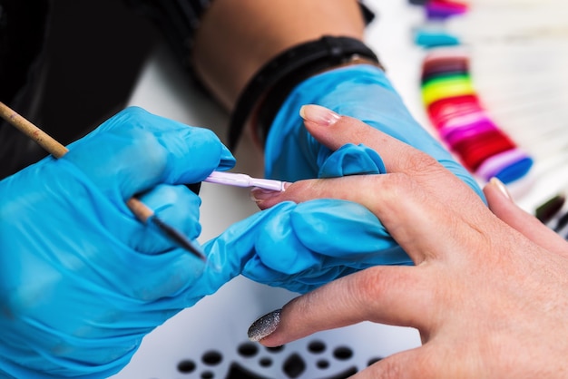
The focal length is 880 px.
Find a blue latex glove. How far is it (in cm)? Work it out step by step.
Location: (328, 223)
Edge pixels: (279, 286), (382, 71)
Size in the image = √((382 - 279)² + (286 - 71)²) = 238 px
Real size ≈ 9.4 cm
Depth = focal length · real size / size in the image = 880 · 9.4 / 238 = 34.8 cm
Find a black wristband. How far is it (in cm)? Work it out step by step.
Location: (290, 77)
Edge pixels: (229, 126), (356, 39)
Size in the image = √((356 - 229)² + (126 - 39)²) = 154 px
Real size ≈ 7.8 cm
Depth = focal length · real size / size in the image = 880 · 7.8 / 154 = 44.6 cm
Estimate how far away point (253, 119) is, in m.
0.465
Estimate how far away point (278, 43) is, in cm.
45.9
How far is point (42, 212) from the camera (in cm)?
31.0
